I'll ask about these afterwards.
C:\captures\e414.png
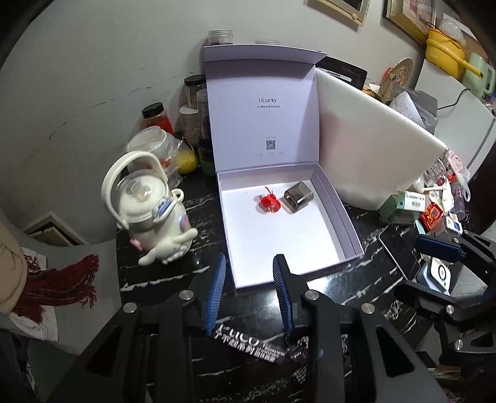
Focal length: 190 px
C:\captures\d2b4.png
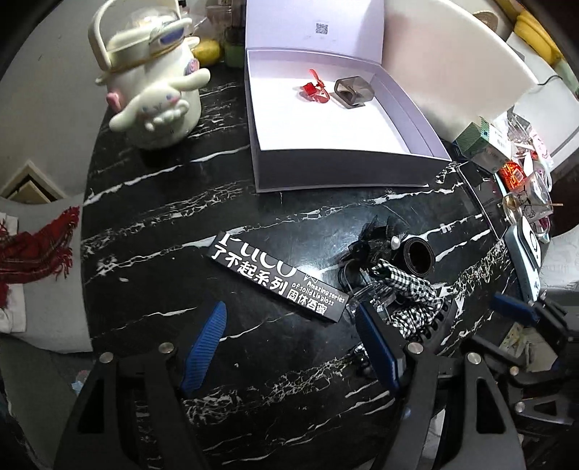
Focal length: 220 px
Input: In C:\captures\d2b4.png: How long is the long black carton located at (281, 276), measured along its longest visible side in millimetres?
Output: 116 millimetres.
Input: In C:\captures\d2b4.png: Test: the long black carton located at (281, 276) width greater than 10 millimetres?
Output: Yes.
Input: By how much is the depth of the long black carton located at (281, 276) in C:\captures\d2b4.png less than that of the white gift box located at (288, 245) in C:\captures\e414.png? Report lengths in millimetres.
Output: 175 millimetres.
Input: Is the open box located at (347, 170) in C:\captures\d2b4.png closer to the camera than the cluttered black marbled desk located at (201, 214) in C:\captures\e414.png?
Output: Yes.
